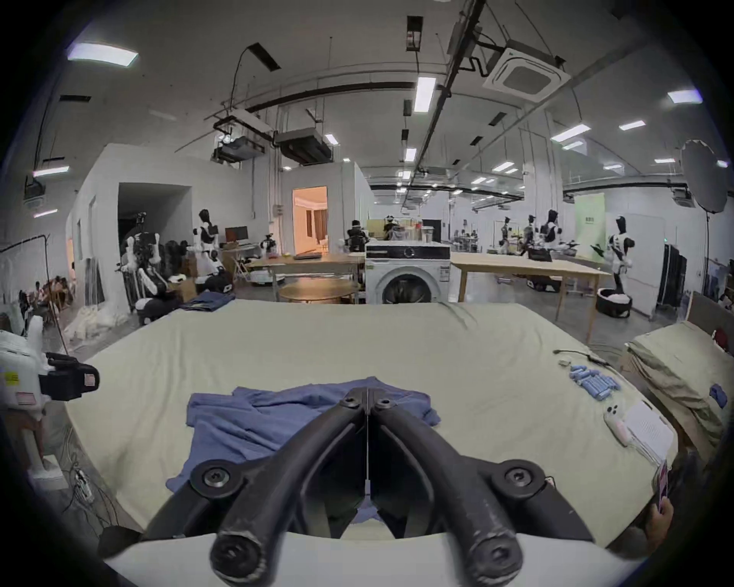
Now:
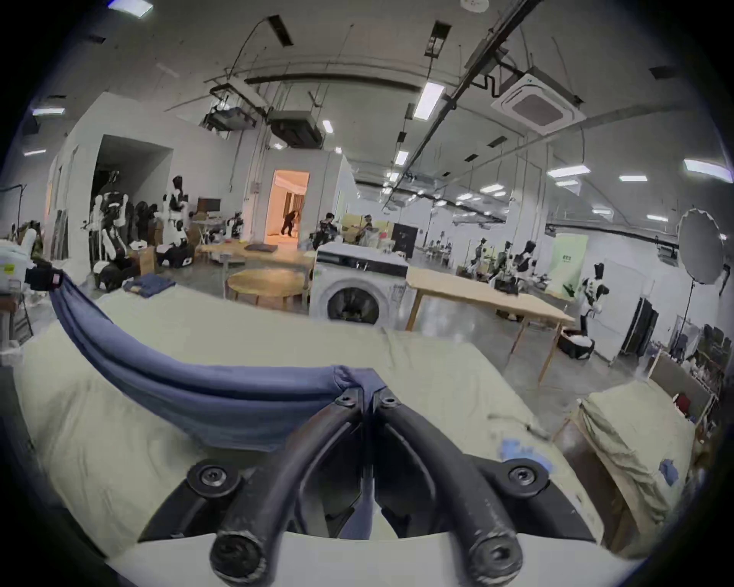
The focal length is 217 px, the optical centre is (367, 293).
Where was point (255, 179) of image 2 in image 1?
[275, 201]
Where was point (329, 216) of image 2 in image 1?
[355, 223]
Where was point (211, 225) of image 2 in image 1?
[244, 251]
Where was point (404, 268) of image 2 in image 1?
[446, 249]
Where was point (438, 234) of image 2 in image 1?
[461, 224]
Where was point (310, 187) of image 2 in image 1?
[330, 200]
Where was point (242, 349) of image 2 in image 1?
[326, 334]
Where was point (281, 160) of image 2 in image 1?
[297, 179]
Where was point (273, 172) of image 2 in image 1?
[291, 193]
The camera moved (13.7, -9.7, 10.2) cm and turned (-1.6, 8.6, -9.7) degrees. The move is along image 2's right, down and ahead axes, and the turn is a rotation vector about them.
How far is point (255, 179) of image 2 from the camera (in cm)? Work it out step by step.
Match in image 1: (275, 201)
Lens distortion: too large to triangulate
Depth ≈ 500.8 cm
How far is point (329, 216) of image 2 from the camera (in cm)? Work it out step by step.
Match in image 1: (355, 223)
Lens distortion: small
With the camera's turn undone = (355, 223) rotated by (1.6, -8.6, 9.7) degrees = (335, 211)
Shift in x = 335 - 329 = 6 px, too small to triangulate
Depth ≈ 491.7 cm
